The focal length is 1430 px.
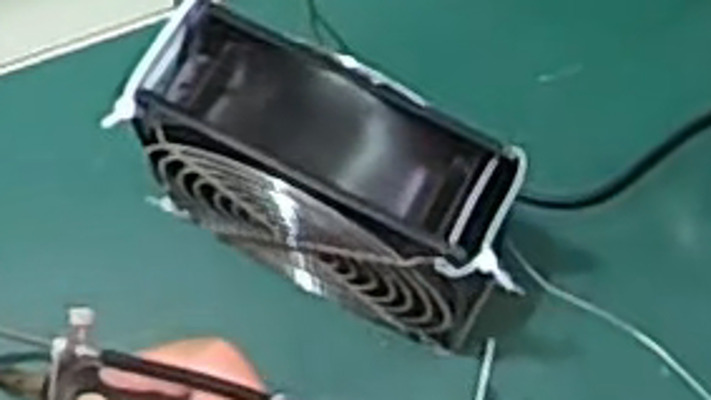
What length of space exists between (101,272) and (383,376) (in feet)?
0.366

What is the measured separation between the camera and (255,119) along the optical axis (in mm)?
440

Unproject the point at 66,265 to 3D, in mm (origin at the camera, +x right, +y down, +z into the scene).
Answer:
(-108, 24, 535)

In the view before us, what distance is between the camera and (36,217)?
1.771 ft

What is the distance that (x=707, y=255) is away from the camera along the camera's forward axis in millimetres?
528

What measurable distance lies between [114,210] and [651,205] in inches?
7.96

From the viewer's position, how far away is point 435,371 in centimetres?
51.7

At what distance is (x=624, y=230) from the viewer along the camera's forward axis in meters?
0.536

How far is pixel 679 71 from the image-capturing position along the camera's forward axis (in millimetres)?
550

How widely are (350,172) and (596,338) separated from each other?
13.2 cm

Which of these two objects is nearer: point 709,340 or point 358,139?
point 358,139

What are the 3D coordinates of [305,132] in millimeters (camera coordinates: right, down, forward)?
(-15, -21, 437)

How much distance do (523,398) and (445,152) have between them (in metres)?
0.117

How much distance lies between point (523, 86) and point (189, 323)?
0.158m

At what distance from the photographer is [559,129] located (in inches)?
21.67

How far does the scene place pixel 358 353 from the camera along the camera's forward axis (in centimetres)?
52.6

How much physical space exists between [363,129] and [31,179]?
167 mm

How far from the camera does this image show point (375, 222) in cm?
41.9

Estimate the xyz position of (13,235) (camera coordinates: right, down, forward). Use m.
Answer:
(-0.128, 0.013, 0.538)

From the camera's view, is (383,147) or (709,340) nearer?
(383,147)
